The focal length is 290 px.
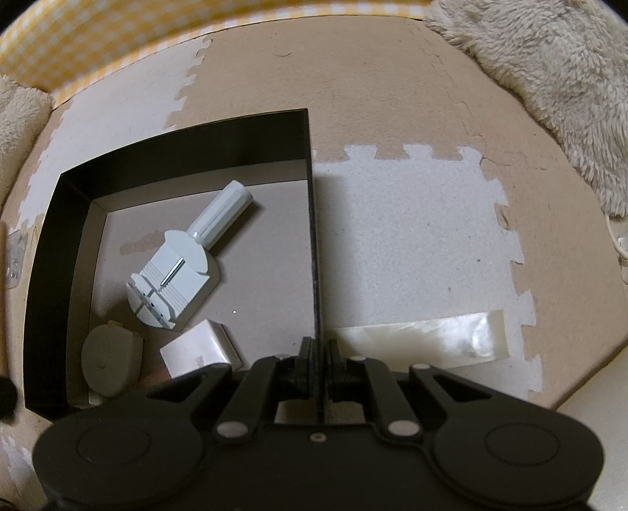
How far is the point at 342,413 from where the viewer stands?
0.147 meters

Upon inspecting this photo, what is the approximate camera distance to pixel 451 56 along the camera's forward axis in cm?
25.6

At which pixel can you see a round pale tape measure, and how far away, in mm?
[110,360], 154 mm

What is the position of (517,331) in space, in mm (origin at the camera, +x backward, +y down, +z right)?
(-164, 40, 134)

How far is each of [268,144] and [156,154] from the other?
0.234 ft

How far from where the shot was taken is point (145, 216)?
204 millimetres

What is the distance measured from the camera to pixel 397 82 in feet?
0.781

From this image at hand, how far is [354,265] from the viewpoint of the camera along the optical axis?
18.5 centimetres

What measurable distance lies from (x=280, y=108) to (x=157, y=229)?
0.493 ft

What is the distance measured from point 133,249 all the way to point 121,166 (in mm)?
71

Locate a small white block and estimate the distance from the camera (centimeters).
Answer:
(198, 349), 15.0 centimeters

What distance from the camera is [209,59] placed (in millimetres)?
277

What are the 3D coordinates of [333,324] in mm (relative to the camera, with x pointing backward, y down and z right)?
(-174, 31, 7)

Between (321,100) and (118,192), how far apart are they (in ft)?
0.634

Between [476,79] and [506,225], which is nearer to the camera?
[506,225]

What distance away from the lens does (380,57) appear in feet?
0.834

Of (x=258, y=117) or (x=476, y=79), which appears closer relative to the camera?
(x=258, y=117)

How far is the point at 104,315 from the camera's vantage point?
0.182 metres

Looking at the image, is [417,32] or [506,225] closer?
[506,225]

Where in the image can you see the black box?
[314, 244]
